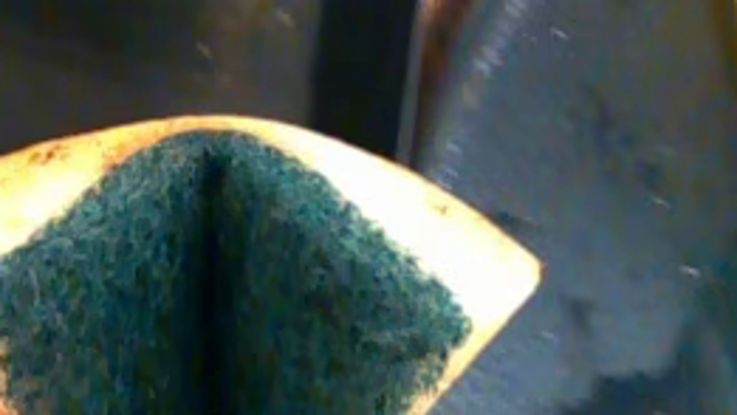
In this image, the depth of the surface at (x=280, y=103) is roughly 23 cm.
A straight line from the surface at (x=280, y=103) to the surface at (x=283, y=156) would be 16 cm long.
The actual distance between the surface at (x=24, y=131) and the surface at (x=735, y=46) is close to 22 cm.
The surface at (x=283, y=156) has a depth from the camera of 8 cm.
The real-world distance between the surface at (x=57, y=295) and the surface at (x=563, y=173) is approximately 22 cm.
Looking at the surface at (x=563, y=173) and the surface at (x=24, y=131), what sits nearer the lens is the surface at (x=24, y=131).
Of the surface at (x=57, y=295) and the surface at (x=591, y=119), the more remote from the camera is the surface at (x=591, y=119).
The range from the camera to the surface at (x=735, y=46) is 31 cm.
